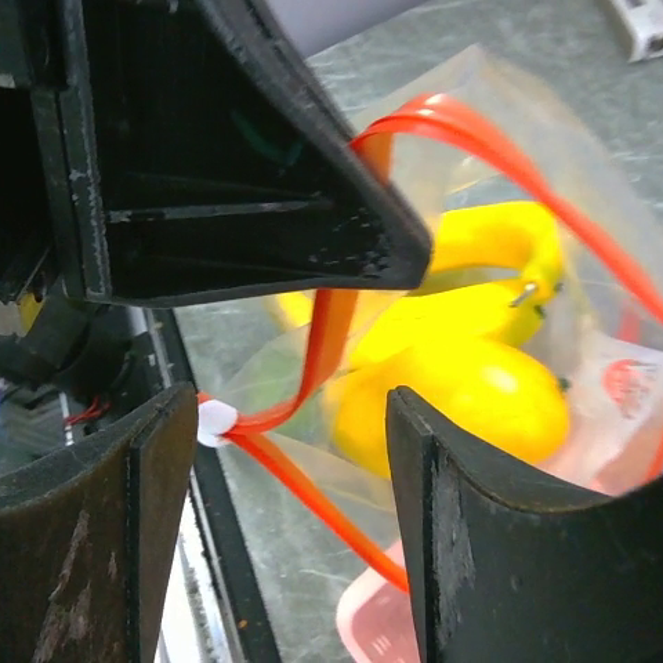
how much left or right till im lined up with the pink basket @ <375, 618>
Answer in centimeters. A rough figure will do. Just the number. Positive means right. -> +4
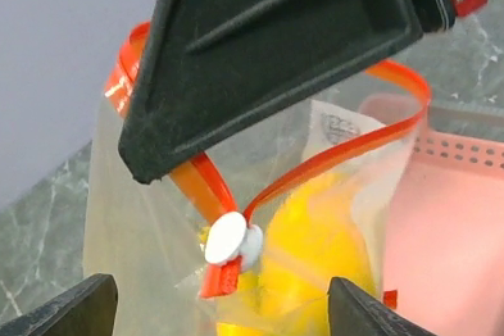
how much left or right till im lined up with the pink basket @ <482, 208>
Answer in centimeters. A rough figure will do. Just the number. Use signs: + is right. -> +24
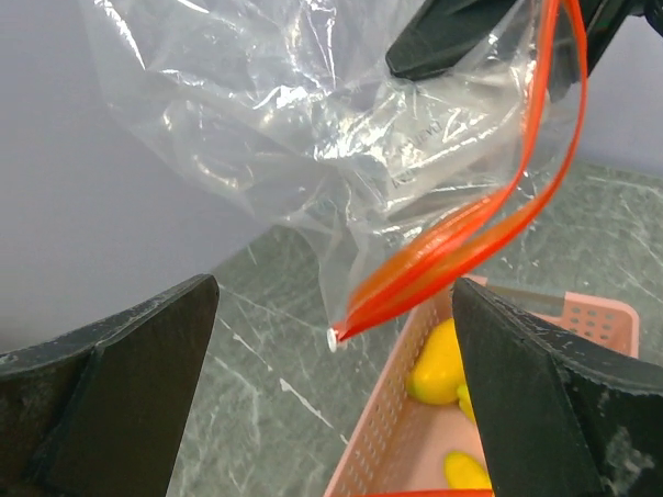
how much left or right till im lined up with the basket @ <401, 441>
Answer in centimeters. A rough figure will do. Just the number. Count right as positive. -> +5
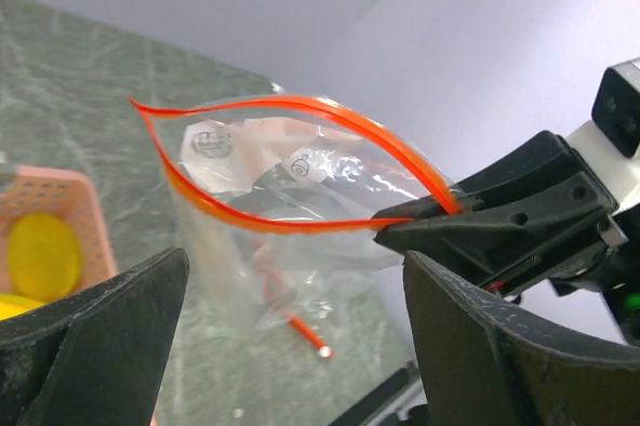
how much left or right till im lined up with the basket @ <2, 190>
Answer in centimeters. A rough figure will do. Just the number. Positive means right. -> -28
